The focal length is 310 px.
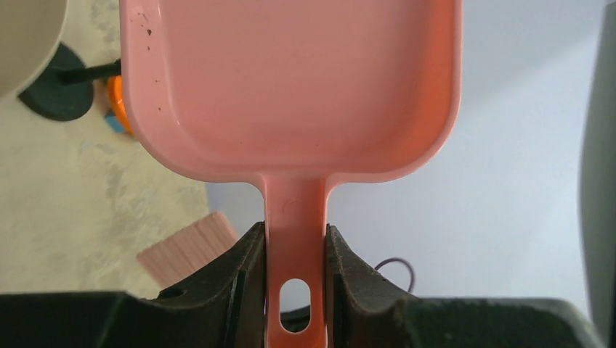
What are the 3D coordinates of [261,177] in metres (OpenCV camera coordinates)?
(-0.021, 0.000, 0.126)

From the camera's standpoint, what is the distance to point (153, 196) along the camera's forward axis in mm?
599

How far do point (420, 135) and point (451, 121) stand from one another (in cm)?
1.5

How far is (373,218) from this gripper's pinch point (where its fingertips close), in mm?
671

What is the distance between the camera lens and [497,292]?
0.830 metres

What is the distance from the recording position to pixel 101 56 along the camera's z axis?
502 mm

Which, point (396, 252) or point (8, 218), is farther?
point (396, 252)

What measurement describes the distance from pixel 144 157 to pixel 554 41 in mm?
900

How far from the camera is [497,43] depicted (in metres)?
0.691

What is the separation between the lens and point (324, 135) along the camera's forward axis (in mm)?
145

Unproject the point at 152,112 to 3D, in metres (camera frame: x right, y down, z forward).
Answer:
(-0.068, -0.027, 0.132)

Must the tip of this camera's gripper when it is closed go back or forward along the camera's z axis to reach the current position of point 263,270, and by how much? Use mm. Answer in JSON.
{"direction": "back", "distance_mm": 35}

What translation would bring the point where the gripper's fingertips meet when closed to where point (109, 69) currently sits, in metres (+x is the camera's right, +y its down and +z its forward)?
(-0.251, -0.161, 0.244)

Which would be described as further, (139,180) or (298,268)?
(139,180)

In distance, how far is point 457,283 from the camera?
0.829 meters

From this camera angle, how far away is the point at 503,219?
78.4cm

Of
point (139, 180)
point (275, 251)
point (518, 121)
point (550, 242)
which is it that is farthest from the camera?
point (550, 242)

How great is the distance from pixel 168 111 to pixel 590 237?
101.3 cm

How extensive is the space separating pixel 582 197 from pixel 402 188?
1.457 ft

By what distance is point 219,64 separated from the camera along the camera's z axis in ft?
0.460

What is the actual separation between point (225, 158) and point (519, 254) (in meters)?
0.903

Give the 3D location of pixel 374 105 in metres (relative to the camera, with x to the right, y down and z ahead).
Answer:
(0.029, -0.033, 0.145)

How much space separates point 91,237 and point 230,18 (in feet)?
1.497

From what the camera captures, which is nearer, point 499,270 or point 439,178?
point 439,178

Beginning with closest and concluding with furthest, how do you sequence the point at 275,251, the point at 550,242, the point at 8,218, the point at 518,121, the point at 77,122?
the point at 275,251 → the point at 8,218 → the point at 77,122 → the point at 518,121 → the point at 550,242

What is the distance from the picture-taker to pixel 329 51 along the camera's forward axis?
0.140 meters

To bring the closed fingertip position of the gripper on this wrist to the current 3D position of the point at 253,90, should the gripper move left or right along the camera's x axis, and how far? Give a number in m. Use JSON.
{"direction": "left", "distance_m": 0.019}
